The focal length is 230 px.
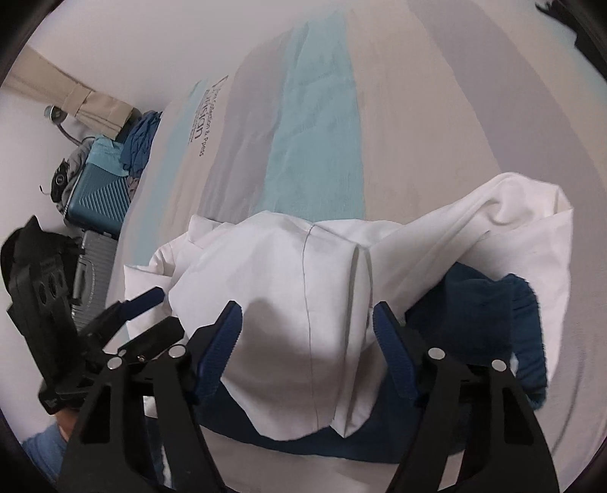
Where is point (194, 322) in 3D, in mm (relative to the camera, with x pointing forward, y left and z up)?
(165, 93, -60)

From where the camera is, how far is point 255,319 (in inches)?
5.54

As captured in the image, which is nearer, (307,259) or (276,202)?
(307,259)

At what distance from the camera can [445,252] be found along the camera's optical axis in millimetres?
136

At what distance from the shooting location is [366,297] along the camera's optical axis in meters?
0.143

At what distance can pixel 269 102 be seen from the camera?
35.1 cm

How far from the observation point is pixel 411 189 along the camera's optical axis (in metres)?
0.203

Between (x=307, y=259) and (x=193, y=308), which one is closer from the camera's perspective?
(x=307, y=259)

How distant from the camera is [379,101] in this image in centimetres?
24.6

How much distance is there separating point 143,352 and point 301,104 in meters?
0.365

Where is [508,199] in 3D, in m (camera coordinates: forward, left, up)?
(0.118, -0.141, 0.034)

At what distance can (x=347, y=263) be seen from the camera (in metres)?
0.139

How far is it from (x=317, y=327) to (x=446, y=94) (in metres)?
0.289

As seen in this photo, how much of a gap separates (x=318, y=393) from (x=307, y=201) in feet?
0.633

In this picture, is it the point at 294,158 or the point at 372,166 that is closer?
the point at 372,166

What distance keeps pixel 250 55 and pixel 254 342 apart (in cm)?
65.0

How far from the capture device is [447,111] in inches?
7.77
